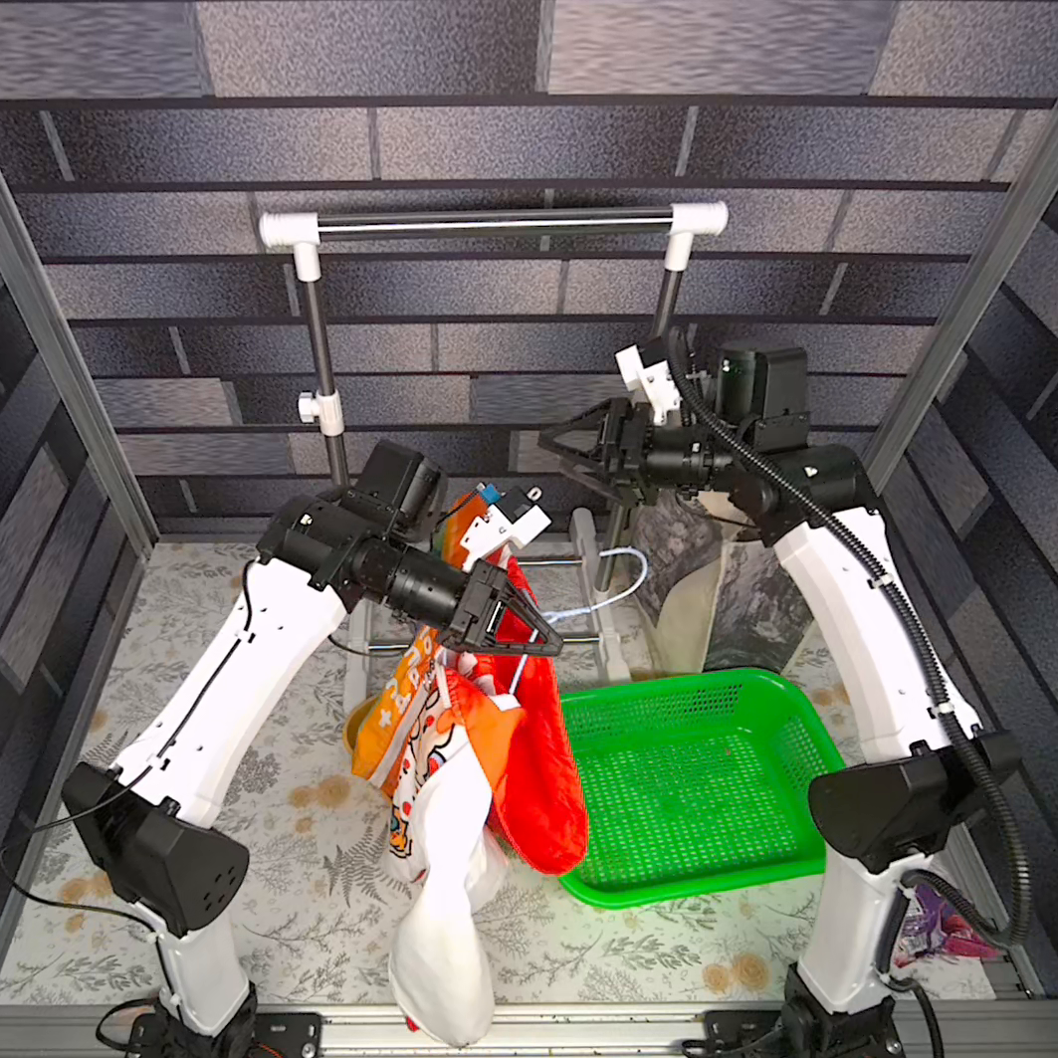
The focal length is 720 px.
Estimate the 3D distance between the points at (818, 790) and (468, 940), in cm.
29.9
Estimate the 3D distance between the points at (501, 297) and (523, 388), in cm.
13.8
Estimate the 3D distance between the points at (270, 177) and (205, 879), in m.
0.771
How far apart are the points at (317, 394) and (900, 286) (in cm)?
76.8
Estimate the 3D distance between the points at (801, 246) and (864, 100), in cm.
15.7
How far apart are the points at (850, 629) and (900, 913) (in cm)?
23.9
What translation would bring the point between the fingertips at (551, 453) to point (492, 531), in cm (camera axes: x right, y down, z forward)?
-6.3, 8.6, -8.3
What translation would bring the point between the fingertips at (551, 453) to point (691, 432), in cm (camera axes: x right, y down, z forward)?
11.3, -0.3, -7.6
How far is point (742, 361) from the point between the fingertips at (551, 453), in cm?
19.7
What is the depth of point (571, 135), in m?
0.817
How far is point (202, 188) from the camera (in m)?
0.847
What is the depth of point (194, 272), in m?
0.921
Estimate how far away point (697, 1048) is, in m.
0.764
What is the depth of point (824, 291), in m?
0.949
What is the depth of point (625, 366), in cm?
68.2
